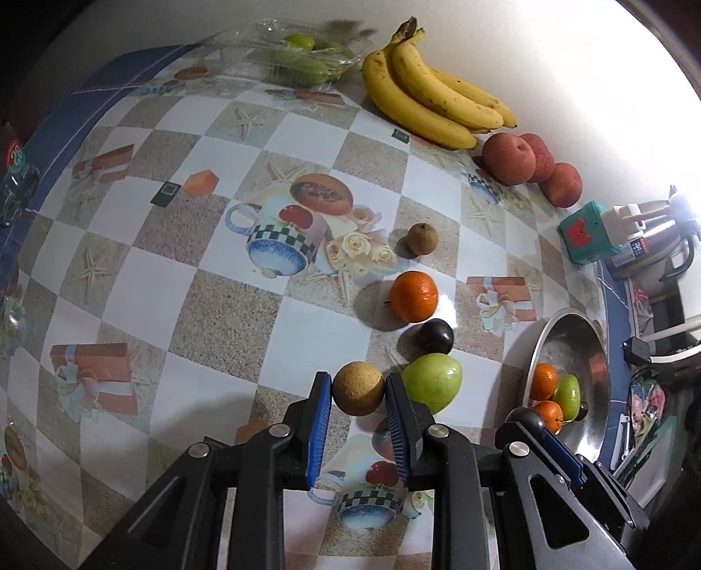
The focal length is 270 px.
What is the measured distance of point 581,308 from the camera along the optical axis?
11.43 inches

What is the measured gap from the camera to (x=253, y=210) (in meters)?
0.186

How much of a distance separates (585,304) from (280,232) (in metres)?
0.425

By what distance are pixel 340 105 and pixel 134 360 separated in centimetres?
31.8

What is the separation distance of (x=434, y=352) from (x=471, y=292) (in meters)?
0.079

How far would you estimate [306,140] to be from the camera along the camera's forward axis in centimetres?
21.5

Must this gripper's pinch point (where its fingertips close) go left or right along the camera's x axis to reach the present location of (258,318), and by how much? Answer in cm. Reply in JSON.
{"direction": "left", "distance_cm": 6.4}

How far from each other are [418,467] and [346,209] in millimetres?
193

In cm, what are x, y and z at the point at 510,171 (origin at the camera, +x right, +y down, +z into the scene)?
(19.3, -17.1, 26.3)

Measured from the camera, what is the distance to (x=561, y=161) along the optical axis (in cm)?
32.3

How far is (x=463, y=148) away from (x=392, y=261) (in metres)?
0.196

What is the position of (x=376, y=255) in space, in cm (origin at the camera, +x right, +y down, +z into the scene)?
(1.7, -4.1, 20.6)

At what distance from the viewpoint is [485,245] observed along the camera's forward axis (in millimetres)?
248

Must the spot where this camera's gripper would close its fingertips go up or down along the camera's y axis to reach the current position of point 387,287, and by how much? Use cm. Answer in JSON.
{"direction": "up", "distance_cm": 5.1}

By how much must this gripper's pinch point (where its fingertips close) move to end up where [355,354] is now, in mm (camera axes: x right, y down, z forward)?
(1, -4, 54)

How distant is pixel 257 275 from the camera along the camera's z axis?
0.582 ft

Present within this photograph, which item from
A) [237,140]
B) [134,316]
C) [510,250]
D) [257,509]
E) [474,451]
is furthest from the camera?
[510,250]

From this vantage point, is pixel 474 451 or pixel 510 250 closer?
pixel 474 451

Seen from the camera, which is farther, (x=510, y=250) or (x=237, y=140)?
(x=510, y=250)

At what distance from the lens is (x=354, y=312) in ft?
0.627

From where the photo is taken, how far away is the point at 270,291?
0.178m

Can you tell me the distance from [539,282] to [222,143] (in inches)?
14.48

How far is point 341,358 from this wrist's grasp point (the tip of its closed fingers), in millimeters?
51

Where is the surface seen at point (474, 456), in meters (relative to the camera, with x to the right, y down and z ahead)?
(0.035, 0.043, 0.064)

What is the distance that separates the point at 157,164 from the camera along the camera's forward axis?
16.8cm

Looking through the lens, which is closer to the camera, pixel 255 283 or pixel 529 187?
pixel 255 283

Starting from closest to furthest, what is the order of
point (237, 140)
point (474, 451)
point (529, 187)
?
1. point (474, 451)
2. point (237, 140)
3. point (529, 187)
